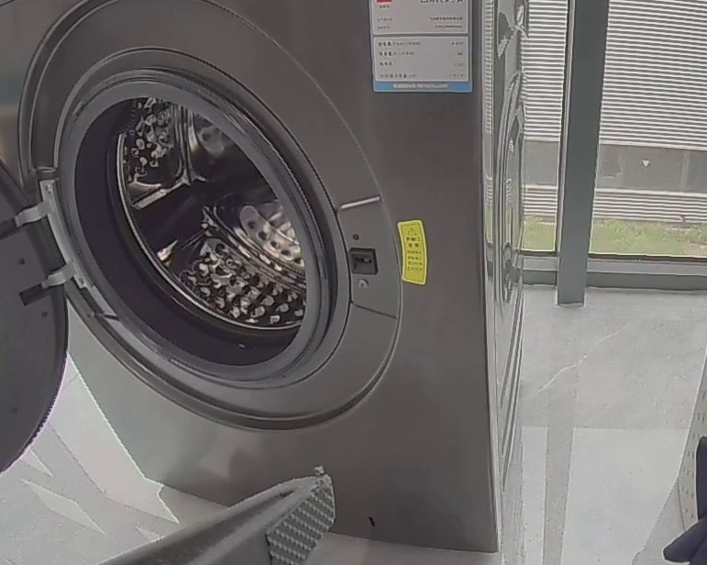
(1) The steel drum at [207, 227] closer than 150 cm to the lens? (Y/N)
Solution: Y
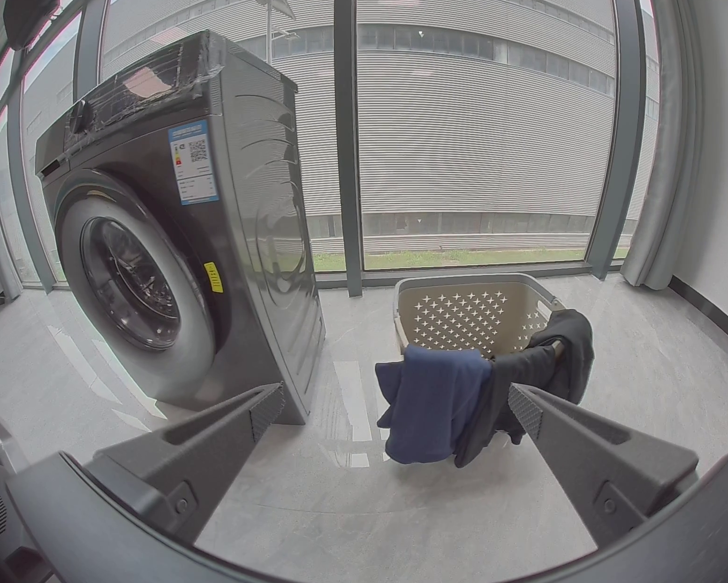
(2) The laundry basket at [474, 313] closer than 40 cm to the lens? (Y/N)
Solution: N
